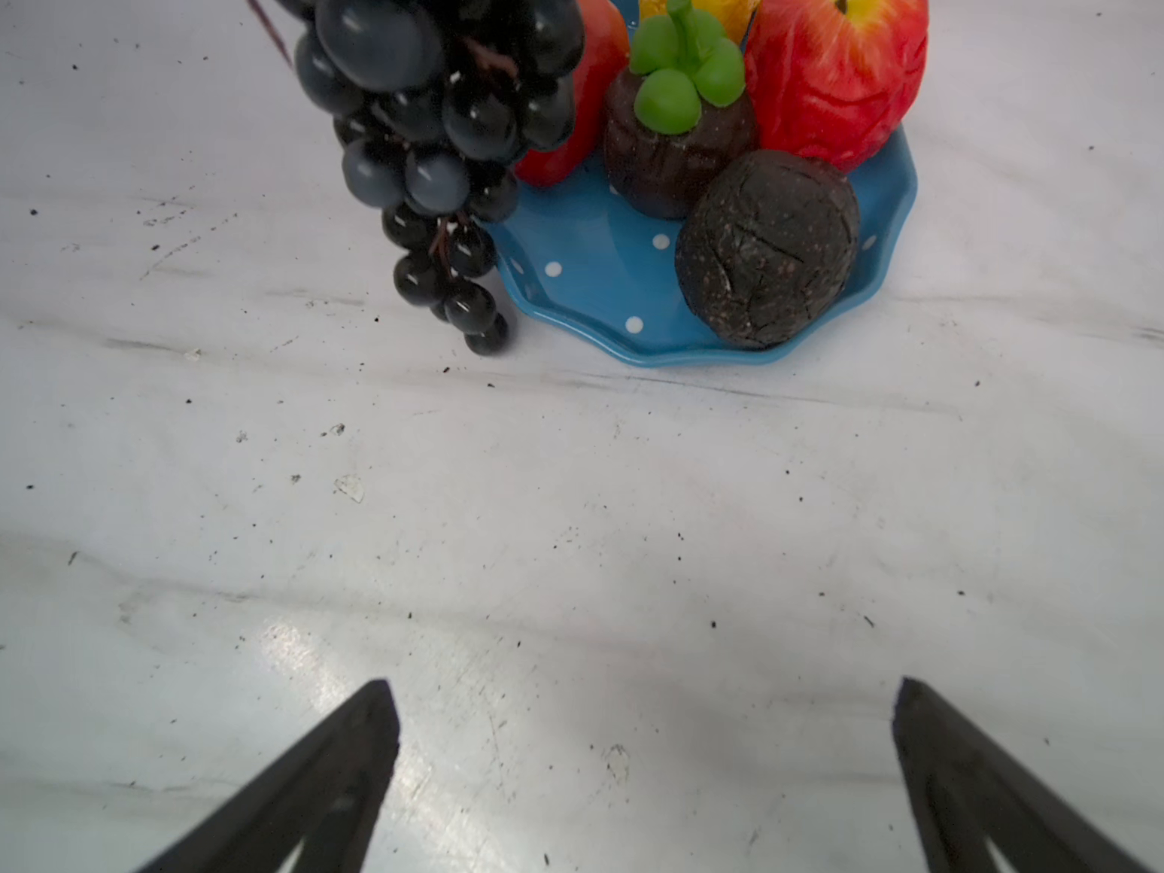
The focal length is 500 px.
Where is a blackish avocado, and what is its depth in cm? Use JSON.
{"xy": [765, 249], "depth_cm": 15.7}
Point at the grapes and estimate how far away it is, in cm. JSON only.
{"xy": [438, 117], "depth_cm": 13.2}
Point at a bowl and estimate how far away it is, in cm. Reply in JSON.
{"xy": [601, 267], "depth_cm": 21.8}
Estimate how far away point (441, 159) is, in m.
0.14
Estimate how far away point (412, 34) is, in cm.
11.3
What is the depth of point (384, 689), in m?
0.09
